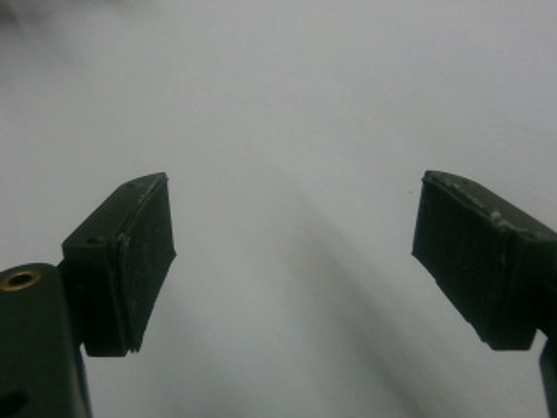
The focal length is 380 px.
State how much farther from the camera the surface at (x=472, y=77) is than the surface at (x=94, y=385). Roughly 49 mm farther from the camera.
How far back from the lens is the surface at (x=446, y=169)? 168 mm from the camera.
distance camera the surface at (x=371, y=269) Somewhere near 151 mm.
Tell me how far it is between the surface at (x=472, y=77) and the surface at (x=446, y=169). Roughly 60 mm.
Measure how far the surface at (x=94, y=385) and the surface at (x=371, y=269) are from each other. The distance is about 117 mm.
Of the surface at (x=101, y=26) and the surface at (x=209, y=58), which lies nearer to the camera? It looks like the surface at (x=209, y=58) is nearer.
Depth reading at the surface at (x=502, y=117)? 177 mm.
